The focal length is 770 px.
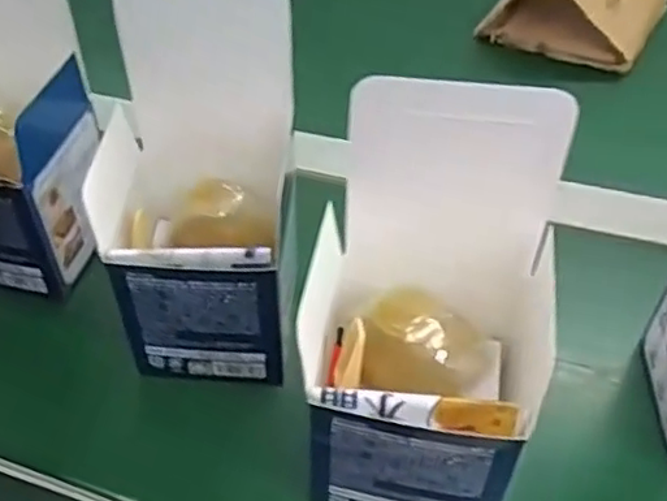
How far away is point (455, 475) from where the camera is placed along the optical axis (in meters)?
0.312

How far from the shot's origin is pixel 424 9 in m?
0.670

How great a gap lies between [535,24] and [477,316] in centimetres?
34.1

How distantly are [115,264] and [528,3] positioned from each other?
0.399 metres

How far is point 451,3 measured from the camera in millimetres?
668

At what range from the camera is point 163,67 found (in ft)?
1.196

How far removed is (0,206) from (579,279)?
0.362 meters

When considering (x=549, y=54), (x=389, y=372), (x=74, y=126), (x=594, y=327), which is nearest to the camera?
(x=389, y=372)

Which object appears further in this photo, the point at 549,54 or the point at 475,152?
the point at 549,54

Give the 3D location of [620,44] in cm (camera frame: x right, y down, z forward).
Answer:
(20.2, -14.6, 57.7)

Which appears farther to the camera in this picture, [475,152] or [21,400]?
[21,400]

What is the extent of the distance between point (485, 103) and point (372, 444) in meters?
0.138

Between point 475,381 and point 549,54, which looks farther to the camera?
point 549,54

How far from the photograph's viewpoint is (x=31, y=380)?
551 millimetres

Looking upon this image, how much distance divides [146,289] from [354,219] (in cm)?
10.5

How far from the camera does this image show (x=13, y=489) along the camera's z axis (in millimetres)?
359

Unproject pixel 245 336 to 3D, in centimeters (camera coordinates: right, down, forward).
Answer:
(-4.4, 4.3, 37.9)

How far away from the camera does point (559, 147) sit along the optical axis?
0.966 ft

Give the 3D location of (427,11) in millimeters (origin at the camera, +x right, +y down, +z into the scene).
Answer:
(78, -203, 670)

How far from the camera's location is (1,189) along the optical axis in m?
0.381

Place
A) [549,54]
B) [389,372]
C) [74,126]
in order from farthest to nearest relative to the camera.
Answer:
[549,54]
[74,126]
[389,372]

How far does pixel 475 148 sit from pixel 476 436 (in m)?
0.108

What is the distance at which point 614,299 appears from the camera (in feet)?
1.701
